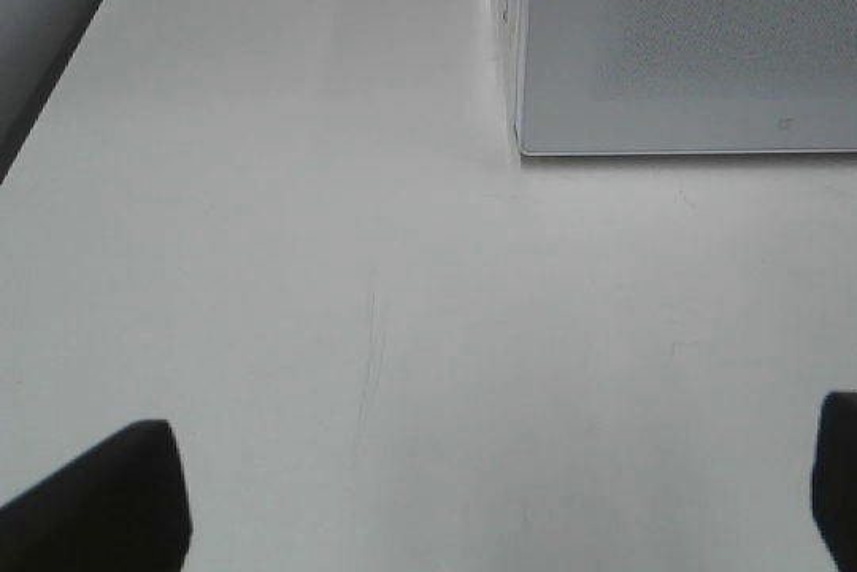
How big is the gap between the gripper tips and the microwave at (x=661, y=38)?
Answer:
40.2 cm
